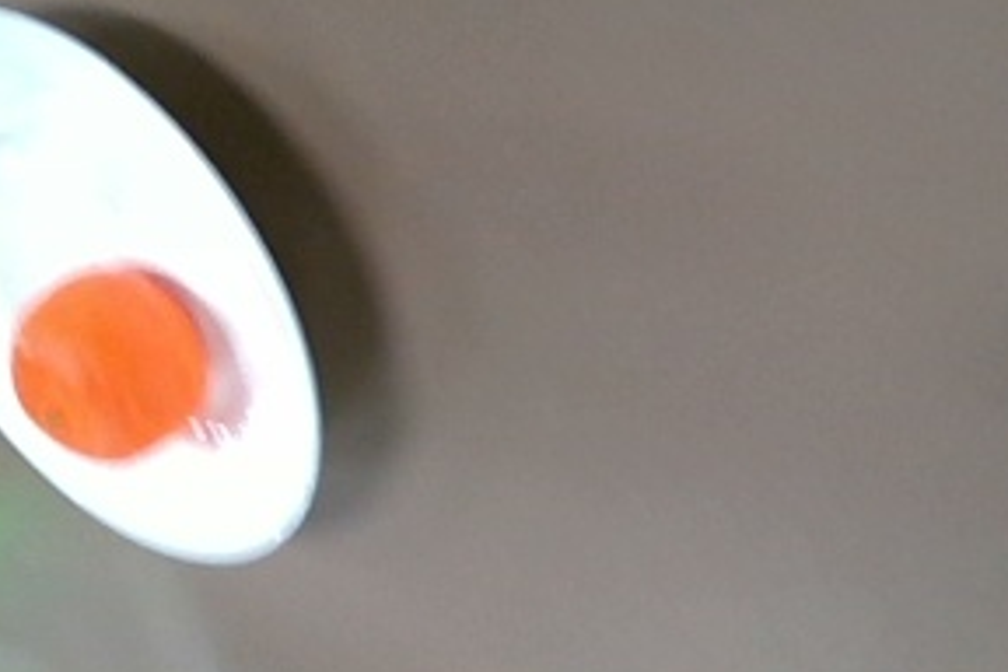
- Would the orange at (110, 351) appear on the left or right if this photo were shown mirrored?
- Right.
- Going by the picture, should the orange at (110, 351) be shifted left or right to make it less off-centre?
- Right.
